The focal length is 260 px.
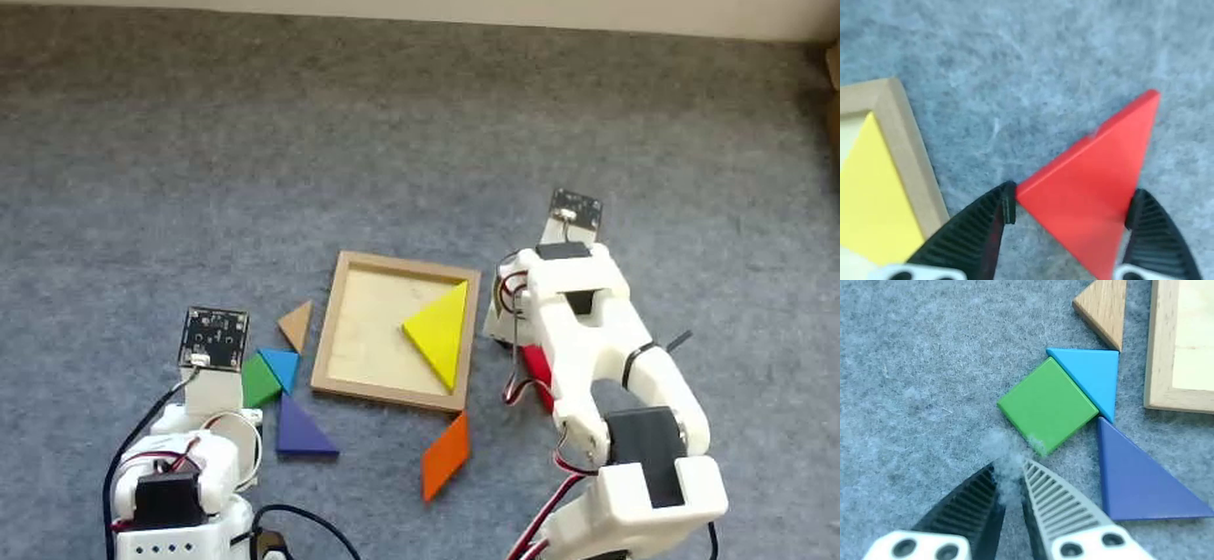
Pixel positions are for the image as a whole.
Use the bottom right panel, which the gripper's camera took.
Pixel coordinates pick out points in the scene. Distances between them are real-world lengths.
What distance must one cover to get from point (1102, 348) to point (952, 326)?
0.078 m

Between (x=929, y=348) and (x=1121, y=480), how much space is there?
11.4 centimetres

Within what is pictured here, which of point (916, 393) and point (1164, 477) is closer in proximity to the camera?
point (1164, 477)

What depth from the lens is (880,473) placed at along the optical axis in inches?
5.33

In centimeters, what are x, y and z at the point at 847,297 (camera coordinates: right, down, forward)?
(-9.8, -6.7, 14.4)

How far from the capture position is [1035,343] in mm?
133

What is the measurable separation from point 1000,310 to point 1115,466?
95mm

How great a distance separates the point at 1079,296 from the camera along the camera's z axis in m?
0.123

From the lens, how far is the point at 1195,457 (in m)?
0.123

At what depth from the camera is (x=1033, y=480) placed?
110 mm

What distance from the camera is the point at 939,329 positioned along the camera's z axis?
137mm

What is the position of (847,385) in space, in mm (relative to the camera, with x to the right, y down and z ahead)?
(-96, -19, 141)

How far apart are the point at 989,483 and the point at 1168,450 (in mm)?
84

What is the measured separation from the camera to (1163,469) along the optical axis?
0.114 meters

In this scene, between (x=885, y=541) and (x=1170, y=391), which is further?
(x=1170, y=391)

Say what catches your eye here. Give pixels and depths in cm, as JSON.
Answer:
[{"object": "green square", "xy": [1047, 405], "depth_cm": 12.1}]

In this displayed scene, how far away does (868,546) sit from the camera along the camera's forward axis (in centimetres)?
13.4

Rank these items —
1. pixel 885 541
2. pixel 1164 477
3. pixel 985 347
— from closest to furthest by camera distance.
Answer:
pixel 885 541, pixel 1164 477, pixel 985 347
